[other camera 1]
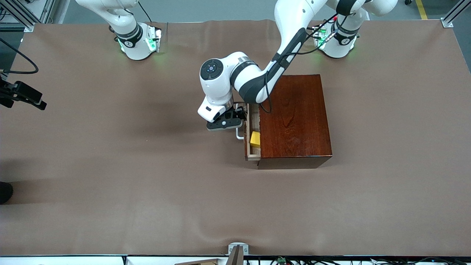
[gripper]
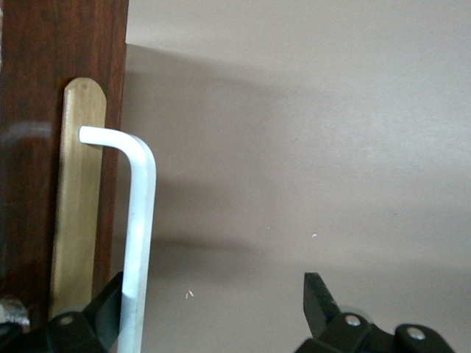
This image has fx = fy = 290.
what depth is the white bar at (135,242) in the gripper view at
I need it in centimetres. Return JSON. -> {"result_cm": 12.5}
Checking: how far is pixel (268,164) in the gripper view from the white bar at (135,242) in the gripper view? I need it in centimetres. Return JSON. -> {"result_cm": 16.6}
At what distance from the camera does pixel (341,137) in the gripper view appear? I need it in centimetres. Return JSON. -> {"result_cm": 26.2}
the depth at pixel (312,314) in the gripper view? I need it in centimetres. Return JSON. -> {"result_cm": 13.4}
